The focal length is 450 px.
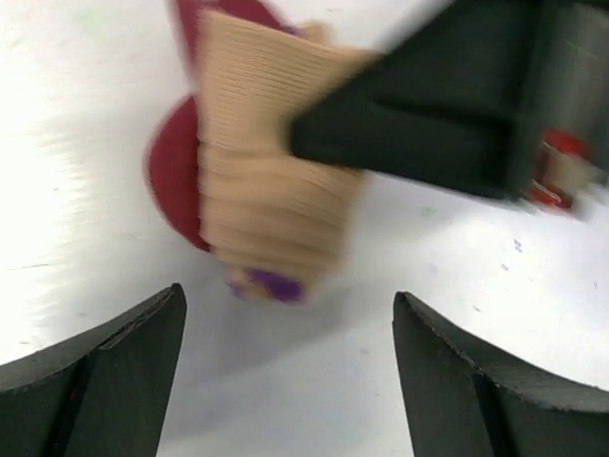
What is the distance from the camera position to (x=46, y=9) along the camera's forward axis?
175 millimetres

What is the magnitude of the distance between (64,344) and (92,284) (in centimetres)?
9.0

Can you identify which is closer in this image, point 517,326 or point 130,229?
point 130,229

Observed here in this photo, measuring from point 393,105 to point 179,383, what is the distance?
141 millimetres

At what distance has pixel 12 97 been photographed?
0.170 m

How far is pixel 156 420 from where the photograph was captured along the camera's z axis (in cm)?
12.0

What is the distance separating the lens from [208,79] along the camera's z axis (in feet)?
0.504

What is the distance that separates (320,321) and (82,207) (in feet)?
0.378

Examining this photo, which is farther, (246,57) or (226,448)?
(226,448)

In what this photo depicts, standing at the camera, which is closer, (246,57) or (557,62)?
(557,62)

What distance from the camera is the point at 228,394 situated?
0.649 ft

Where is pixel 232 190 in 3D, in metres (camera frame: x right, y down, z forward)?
(-0.026, -0.013, 0.163)

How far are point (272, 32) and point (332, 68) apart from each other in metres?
0.022

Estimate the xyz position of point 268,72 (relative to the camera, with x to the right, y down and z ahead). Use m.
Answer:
(-0.012, -0.052, 0.151)

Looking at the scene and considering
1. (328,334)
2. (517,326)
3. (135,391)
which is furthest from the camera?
(517,326)

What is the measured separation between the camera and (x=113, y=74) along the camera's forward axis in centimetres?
18.4

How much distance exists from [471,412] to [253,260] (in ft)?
0.347

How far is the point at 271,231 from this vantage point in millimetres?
165

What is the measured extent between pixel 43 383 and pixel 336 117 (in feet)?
0.379

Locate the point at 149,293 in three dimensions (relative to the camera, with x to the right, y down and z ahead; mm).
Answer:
(-64, 27, 186)

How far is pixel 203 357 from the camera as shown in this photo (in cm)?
19.4

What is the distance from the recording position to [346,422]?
0.219 metres

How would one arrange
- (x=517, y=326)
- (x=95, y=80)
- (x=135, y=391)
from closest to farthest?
(x=135, y=391)
(x=95, y=80)
(x=517, y=326)
